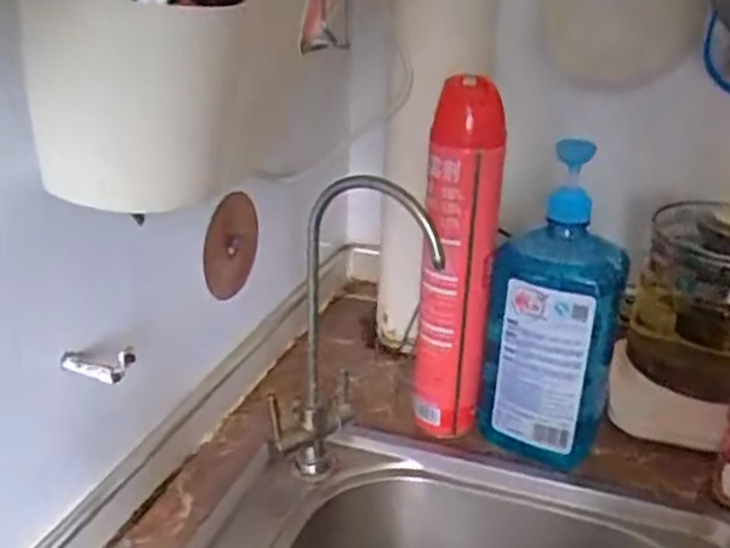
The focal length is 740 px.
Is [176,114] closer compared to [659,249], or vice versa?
[176,114]

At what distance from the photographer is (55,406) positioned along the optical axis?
0.559 meters

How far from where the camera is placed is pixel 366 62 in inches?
28.29

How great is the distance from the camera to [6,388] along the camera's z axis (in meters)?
0.525

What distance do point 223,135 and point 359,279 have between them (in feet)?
1.566

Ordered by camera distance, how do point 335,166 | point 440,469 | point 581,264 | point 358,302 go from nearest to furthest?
point 581,264, point 440,469, point 335,166, point 358,302

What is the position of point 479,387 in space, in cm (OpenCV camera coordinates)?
(11.5, 11.4, 74.1)

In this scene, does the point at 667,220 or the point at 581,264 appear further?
the point at 667,220

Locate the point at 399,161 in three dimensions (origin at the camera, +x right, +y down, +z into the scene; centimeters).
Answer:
(3.9, -12.5, 82.5)

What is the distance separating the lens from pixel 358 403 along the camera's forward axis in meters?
0.787

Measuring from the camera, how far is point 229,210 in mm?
682

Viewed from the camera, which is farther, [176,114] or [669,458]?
[669,458]

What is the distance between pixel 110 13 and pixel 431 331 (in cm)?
40.2

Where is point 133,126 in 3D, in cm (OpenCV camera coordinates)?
(-17.9, -11.4, 57.2)

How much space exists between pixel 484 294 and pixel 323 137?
0.229m

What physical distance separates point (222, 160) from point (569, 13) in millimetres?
441

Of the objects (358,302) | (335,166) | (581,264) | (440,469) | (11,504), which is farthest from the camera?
(358,302)

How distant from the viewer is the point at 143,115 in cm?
55.8

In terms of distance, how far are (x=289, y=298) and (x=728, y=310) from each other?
0.454 metres

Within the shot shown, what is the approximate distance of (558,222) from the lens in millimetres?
629

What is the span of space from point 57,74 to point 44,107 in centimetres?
5.1

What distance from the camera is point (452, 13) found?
0.678 metres

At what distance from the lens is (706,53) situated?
0.779 m
